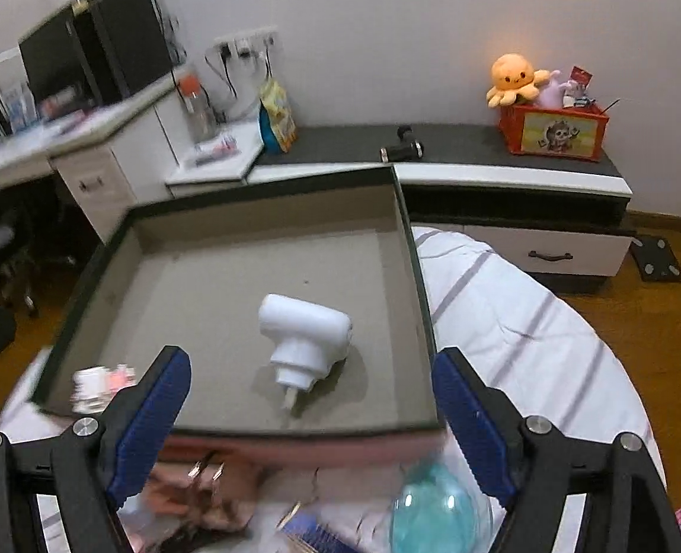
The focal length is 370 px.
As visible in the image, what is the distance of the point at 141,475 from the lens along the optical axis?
6.7cm

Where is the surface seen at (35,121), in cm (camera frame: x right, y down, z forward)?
(-164.4, -82.7, 133.1)

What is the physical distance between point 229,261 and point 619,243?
1136mm

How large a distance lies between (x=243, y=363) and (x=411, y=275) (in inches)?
5.39

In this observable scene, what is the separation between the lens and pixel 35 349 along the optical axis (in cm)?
120.1

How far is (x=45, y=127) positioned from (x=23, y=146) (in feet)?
0.588

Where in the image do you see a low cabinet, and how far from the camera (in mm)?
(512,180), 889 mm

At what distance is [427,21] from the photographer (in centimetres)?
91.7

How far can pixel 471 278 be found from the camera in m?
0.286

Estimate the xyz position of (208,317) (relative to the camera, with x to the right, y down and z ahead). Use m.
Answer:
(-0.110, 0.035, 0.293)

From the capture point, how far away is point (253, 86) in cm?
117.0

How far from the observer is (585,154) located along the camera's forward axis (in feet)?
2.981

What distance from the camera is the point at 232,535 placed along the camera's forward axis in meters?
0.172

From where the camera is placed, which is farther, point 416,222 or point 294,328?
point 416,222

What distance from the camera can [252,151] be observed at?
1.114 meters

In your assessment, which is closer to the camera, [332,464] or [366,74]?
[332,464]

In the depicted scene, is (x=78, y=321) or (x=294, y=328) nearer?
(x=294, y=328)

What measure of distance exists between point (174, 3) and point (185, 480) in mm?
1437

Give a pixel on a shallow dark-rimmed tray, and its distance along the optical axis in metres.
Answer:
(257,201), 0.338 metres
